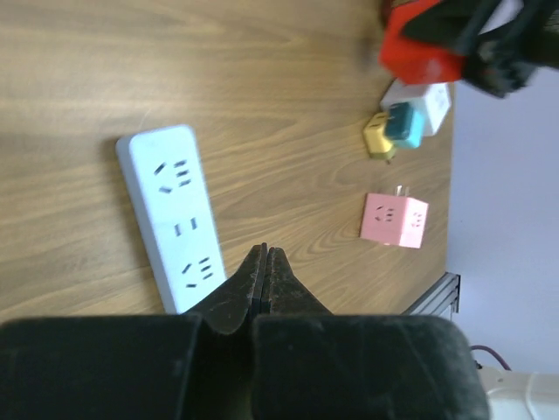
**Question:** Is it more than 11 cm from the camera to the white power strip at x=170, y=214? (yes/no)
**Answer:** Yes

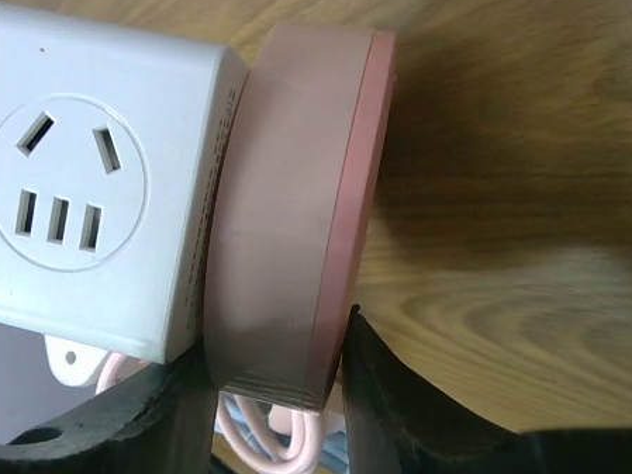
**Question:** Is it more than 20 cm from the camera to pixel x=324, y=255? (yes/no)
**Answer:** No

